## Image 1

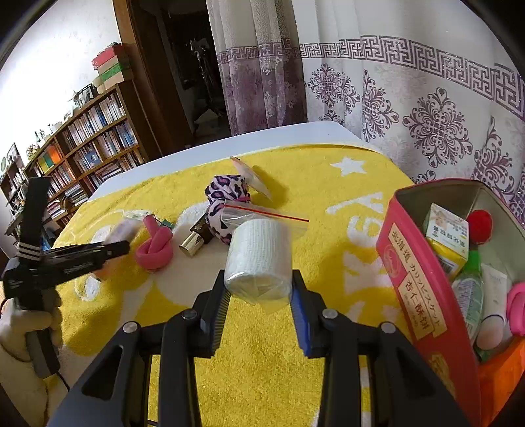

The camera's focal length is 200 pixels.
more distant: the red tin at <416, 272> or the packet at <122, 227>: the packet
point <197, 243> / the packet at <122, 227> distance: 11.7 centimeters
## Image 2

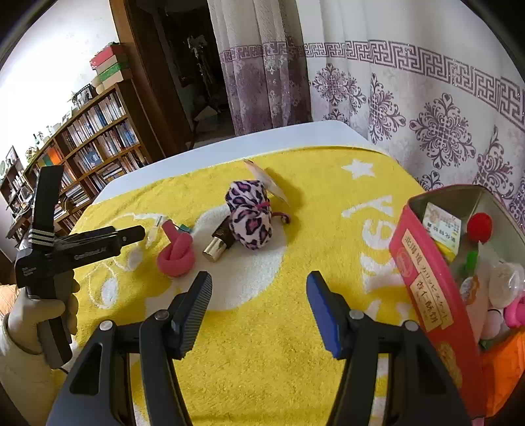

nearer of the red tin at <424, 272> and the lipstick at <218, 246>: the red tin
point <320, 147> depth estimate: 35.1 centimeters
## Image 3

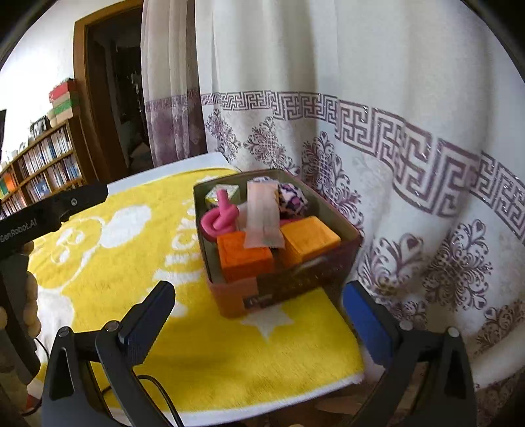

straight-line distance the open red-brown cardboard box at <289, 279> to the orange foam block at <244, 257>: 5.0 centimeters
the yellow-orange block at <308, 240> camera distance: 21.6 centimeters
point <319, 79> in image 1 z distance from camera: 46.6 centimeters
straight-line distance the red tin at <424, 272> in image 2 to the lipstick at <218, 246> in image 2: 20.3 centimeters
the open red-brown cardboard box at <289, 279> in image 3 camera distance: 19.3 centimeters
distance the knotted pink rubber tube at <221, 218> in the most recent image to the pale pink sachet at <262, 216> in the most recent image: 5.9 centimeters
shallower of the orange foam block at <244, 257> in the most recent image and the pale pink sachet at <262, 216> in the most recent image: the orange foam block
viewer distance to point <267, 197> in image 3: 25.9 centimeters
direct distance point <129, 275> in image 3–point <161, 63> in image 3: 83.4 centimeters
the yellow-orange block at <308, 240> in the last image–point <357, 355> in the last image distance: 13.8 centimeters
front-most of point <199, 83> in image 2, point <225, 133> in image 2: point <225, 133> in image 2
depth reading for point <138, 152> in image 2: 127.7 centimeters
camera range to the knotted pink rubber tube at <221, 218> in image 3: 26.1 centimeters
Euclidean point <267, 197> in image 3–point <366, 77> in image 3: 18.8 centimeters
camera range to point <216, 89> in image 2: 302.7 centimeters
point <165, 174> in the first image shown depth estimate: 41.2 centimeters
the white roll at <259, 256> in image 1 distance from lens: 9.9 centimeters
